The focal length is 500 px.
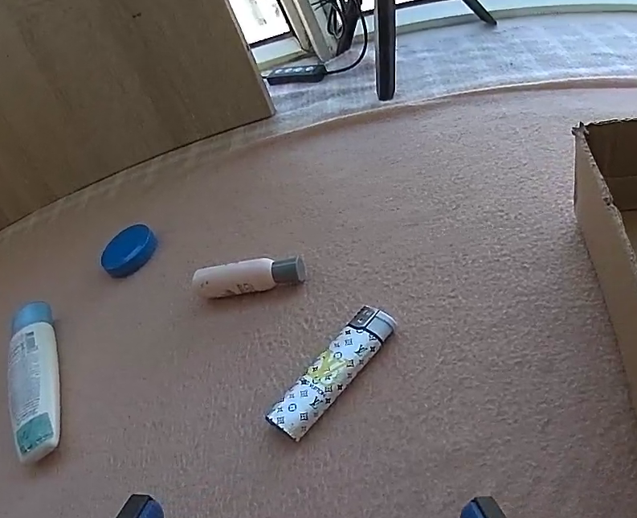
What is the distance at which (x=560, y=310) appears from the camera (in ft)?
0.781

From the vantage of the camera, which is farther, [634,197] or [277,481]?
[634,197]

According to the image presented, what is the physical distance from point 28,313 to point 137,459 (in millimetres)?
182

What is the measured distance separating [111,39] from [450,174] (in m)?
0.352

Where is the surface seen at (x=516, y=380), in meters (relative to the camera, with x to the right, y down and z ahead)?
(0.096, 0.055, 0.221)

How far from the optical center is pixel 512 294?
0.255 metres

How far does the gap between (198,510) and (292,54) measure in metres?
0.503

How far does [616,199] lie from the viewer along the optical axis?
0.259m

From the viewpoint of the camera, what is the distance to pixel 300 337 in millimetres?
281

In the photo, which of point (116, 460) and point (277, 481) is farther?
point (116, 460)

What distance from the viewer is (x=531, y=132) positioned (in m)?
0.344

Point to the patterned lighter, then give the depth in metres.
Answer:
(332, 374), 0.244 metres

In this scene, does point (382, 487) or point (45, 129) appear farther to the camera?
point (45, 129)

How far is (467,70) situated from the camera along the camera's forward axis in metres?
0.440

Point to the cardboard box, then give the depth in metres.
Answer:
[625, 306], 0.190 metres

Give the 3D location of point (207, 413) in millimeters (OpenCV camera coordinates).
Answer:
(-63, 86, 266)

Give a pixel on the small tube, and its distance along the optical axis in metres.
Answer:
(247, 279), 0.307 metres

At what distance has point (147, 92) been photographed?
1.552 feet

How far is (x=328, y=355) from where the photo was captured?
253 mm

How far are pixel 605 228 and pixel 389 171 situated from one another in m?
0.180
